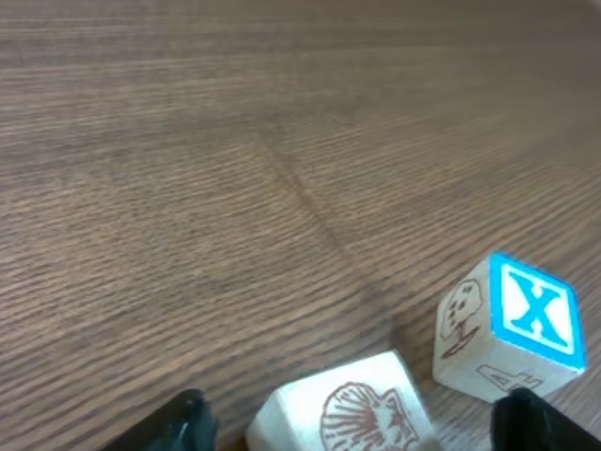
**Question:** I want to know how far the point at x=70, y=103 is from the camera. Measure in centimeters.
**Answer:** Close to 16.4 centimeters.

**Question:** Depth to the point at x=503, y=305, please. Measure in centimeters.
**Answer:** 12.4 centimeters.

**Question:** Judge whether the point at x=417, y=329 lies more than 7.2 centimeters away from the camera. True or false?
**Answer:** true

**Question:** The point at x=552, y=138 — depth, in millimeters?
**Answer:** Close to 259 millimeters.

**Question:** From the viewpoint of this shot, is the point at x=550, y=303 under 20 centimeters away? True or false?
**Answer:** true

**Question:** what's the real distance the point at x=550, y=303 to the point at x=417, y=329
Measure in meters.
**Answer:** Around 0.040 meters.

